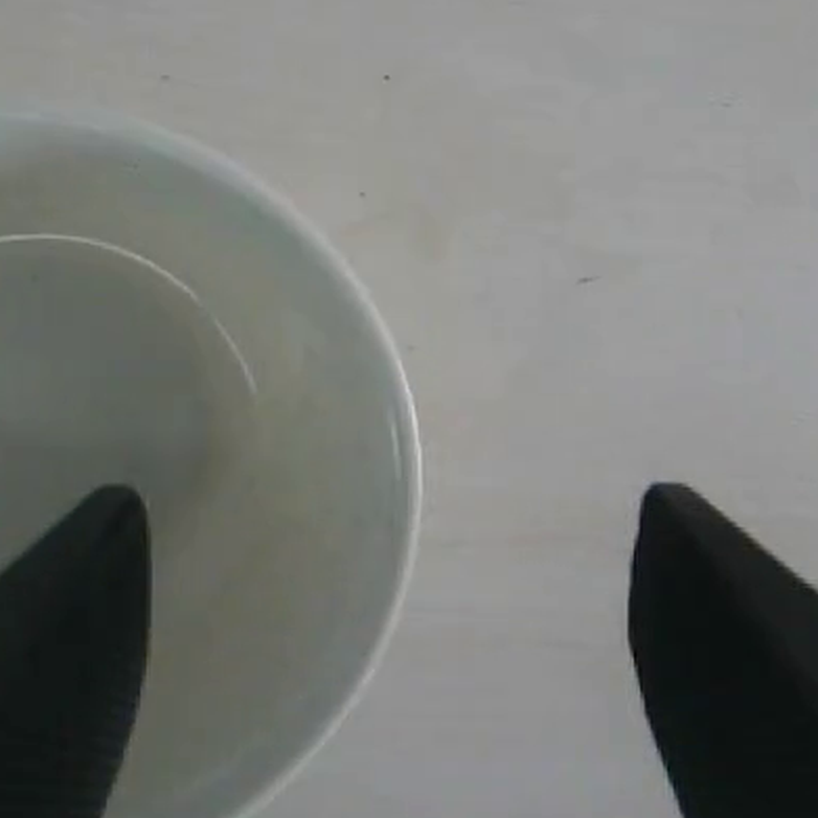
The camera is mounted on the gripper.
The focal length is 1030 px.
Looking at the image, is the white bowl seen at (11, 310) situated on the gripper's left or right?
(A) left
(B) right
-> (A) left
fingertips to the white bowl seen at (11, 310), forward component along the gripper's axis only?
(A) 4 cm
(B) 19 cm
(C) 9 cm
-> (C) 9 cm
